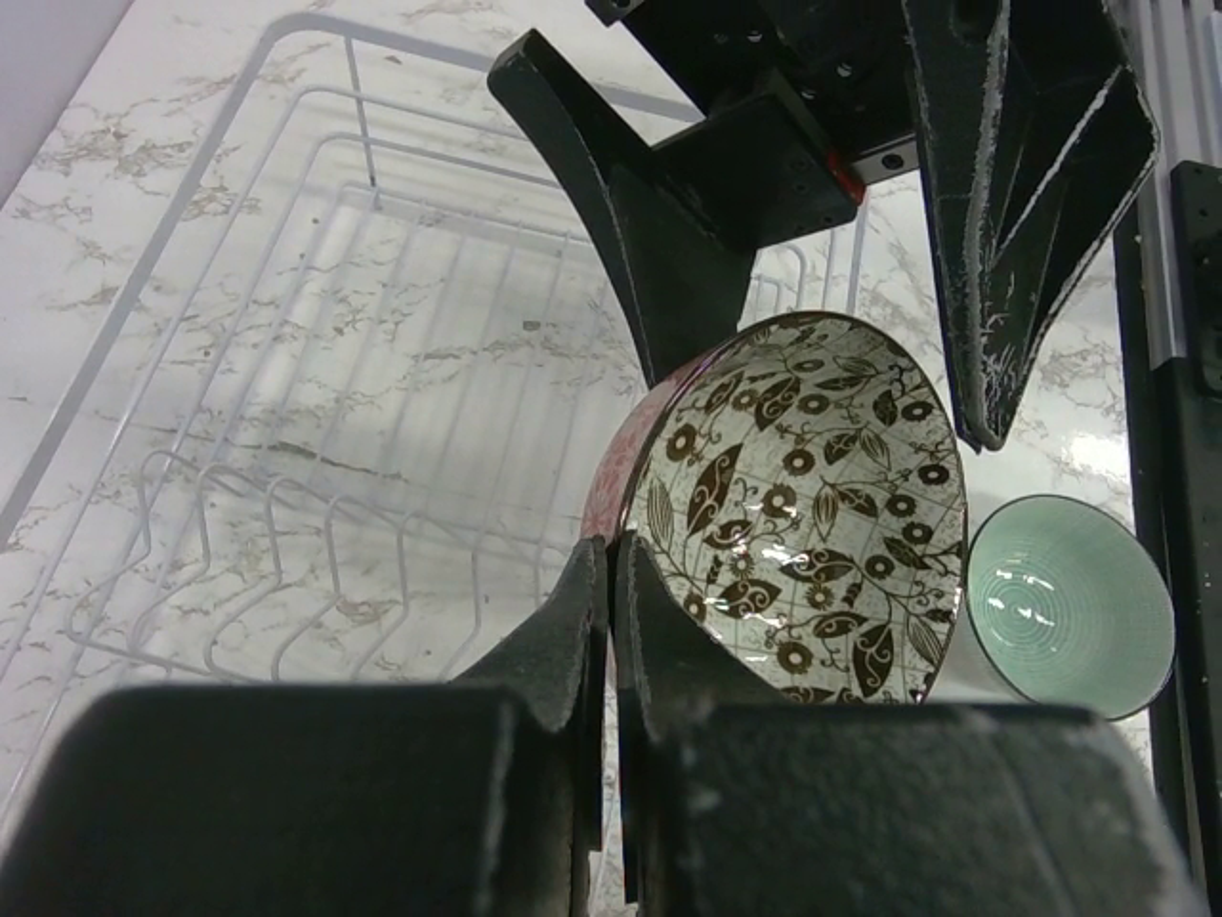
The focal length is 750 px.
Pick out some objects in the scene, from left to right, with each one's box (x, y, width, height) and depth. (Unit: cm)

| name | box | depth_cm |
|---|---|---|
| white wire dish rack | [0, 13, 643, 814] | 41.6 |
| green cup | [966, 495, 208, 223] | 40.6 |

